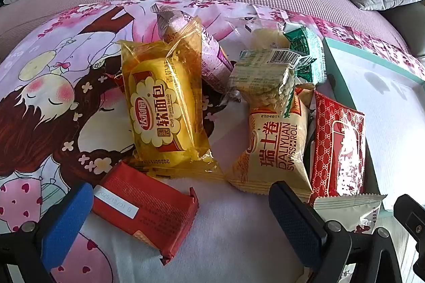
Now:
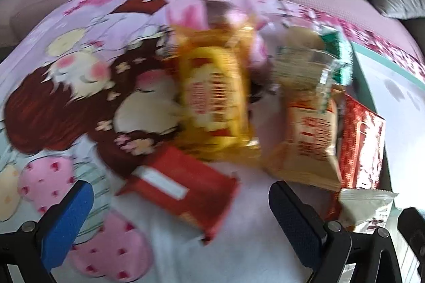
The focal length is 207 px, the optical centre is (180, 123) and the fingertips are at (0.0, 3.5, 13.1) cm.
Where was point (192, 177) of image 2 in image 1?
[145, 195]
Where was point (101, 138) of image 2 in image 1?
[65, 159]
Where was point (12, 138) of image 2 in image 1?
out of view
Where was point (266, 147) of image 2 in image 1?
[227, 158]
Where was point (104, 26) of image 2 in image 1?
[72, 47]
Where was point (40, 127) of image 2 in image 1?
[12, 150]
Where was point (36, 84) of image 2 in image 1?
[10, 108]
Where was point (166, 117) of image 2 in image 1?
[126, 135]
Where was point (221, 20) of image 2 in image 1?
[168, 30]
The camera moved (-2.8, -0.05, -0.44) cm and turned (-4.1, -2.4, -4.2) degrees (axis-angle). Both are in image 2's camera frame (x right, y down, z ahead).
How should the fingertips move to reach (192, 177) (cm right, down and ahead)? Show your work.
Match in image 1: (145, 195)
Lens distortion: small
Without the rotation = (145, 195) rotated by (4.1, 2.4, 4.2) degrees = (150, 176)
Shift in x = 150 − 192 = -42 px
Pixels from centre = 150 − 180 = -30 px
Depth = (focal length × move right − pixels from centre × move ahead) ÷ shift = (207 × (-2.8) − (-30) × (-0.44)) ÷ (-42) = (-579.6 − 13.2) ÷ (-42) = -592.8 ÷ (-42) = 14.1 cm
Right of the camera = (x − centre x) × depth ÷ focal length = (192 − 180) × 14.1 ÷ 207 = 0.8 cm
Down from the camera = (y − centre y) × depth ÷ focal length = (177 − 123) × 14.1 ÷ 207 = 3.7 cm
Offset = (right, down, depth) − fingertips = (0.8, 3.7, 14.1) − (0.0, 3.5, 13.1) = (0.8, 0.2, 1.0) cm
Between the fingers? maybe
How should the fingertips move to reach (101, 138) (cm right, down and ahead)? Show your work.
Match in image 1: (65, 159)
Lens distortion: too large to triangulate
Depth ≈ 17.5 cm
Right of the camera ≈ -7.1 cm
Down from the camera ≈ 1.3 cm
Offset = (right, down, depth) − fingertips = (-7.1, 1.3, 17.5) − (0.0, 3.5, 13.1) = (-7.1, -2.2, 4.4) cm
Between the fingers? no
